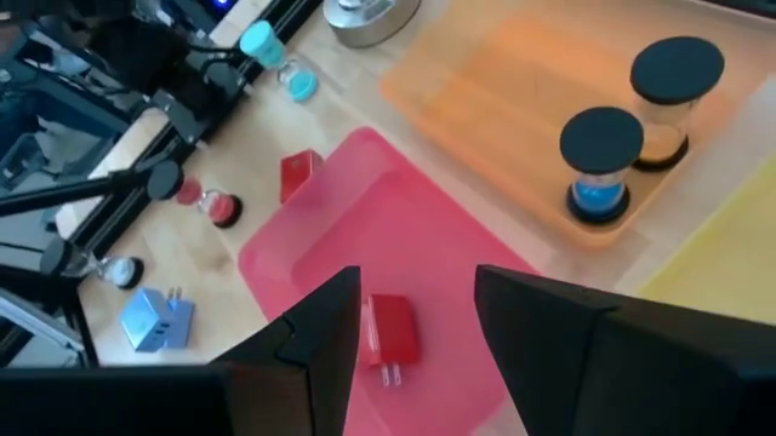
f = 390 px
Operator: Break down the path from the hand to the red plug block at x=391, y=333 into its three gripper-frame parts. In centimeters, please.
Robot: left: 0.9 / down: 14.4 / forward: 17.1
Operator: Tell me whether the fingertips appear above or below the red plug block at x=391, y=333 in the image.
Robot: above
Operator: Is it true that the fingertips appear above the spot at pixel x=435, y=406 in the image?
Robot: yes
